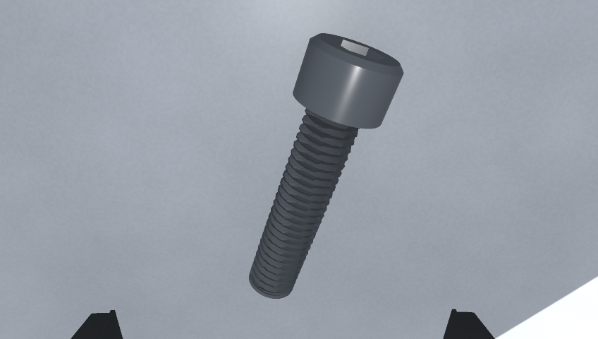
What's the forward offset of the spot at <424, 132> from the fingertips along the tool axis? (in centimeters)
1.2 cm
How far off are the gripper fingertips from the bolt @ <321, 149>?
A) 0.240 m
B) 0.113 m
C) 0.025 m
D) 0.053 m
D
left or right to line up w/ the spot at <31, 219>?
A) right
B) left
B
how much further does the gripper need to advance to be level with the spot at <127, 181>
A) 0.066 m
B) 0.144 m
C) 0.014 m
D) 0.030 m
C
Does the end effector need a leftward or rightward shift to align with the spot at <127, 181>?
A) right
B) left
B
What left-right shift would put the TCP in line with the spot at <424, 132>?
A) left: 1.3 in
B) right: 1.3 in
B
